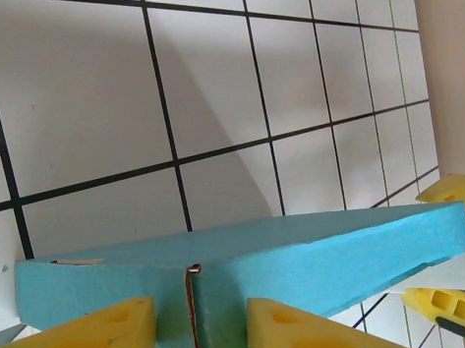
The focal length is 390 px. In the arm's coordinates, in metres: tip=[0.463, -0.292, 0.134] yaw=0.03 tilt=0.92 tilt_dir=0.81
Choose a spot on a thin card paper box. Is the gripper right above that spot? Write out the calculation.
Thin card paper box: pixel (319, 262)
Where the gripper would land: (198, 315)
Offset right in the image ≈ 0.048 m
Offset up in the image ≈ 0.010 m
Image right, in the arm's axes = (cos(yaw), sin(yaw)) = (cos(0.03), sin(0.03)) = (1.000, 0.030)
Image up, in the arm's axes = (-sin(yaw), cos(yaw)) = (-0.030, 1.000)
Move = offset right × image right + offset up × image up = 0.048 × (1.000, 0.030) + 0.010 × (-0.030, 1.000) = (0.048, 0.011) m
Goal = tip + move = (0.463, -0.292) + (0.048, 0.011) = (0.511, -0.281) m
Length of the move = √(0.048² + 0.011²) = 0.049 m
Lined up (within 0.02 m)? 0.049 ≥ 0.02, so no
